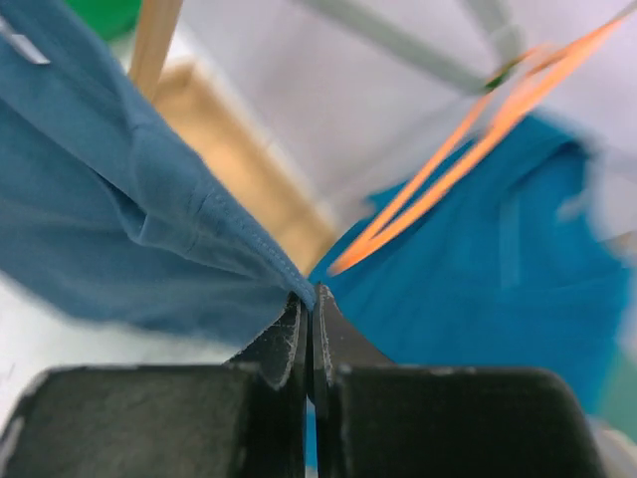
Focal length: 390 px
Operator: Does point (622, 262) fall at a range of less than 0.2 meters from the camera? Reply YES or NO.
Robot: NO
Operator: Does point (633, 234) fall at a range of less than 0.7 meters from the camera? Reply YES or NO.
Robot: YES
Operator: Does point (104, 337) fall at a range of less than 0.77 meters from the camera? Reply YES or NO.
Robot: YES
Operator: Does point (504, 317) fall at a range of less than 0.6 meters from the camera? Reply YES or NO.
Robot: YES
Operator: Does point (63, 61) fall at a range of less than 0.3 meters from the camera? Reply YES or NO.
Robot: YES
Operator: Does point (333, 319) fall at a range of less than 0.2 meters from the camera? Reply YES or NO.
Robot: YES
